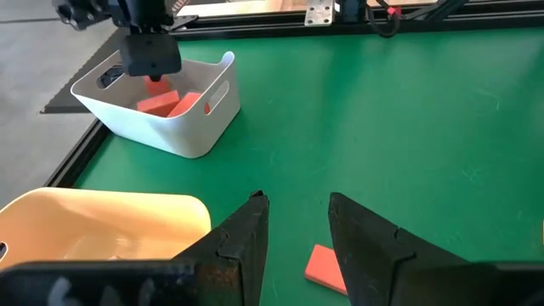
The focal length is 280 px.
far object point (461, 206) vs point (23, 141): point (23, 141)
estimated depth of the loose red block near (321, 266) (inches): 9.8
distance camera to point (194, 201) (inches): 8.9
further back: point (461, 44) or point (456, 112): point (461, 44)
point (521, 126) z-depth (inches): 13.0
sensor-to-point (304, 126) distance (inches): 14.7
